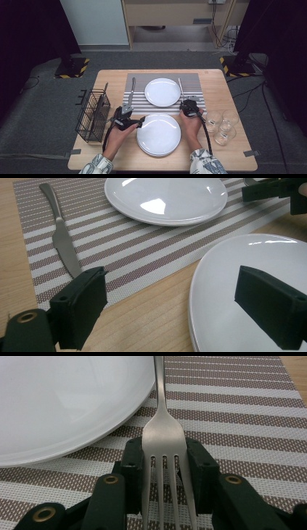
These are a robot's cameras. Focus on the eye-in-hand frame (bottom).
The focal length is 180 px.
Of the surface at (x=212, y=397) and the surface at (x=217, y=510), the one nearer the lens is the surface at (x=217, y=510).
The straight-line distance between the white plate at pixel (x=49, y=396) and the striped placemat at pixel (x=238, y=407) is 0.168 m.
The distance separating the surface at (x=168, y=501) and the surface at (x=217, y=510) is roughly 0.025 m.
Along the camera's viewing axis, the white plate at pixel (x=49, y=396) is 0.156 m out.
The range from the camera to the striped placemat at pixel (x=238, y=407) is 0.150 m.
Between the surface at (x=114, y=490) and the surface at (x=141, y=407), the more distant from the lens is the surface at (x=141, y=407).
The distance from the camera to the surface at (x=304, y=379) is 0.170 m.
